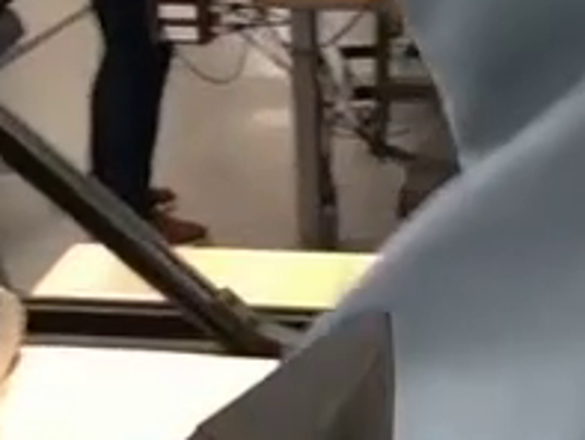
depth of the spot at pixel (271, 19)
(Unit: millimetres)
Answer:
I'd say 2173 millimetres.
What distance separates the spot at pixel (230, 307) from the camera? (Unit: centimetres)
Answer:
Around 63.7 centimetres.
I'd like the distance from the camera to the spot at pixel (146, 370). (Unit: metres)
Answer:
Depth: 0.637 metres.
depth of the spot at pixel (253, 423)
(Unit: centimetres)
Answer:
Close to 7.7 centimetres.
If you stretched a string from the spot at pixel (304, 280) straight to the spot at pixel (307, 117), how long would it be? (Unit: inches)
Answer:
57.6 inches
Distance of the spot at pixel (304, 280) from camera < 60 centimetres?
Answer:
Nope.
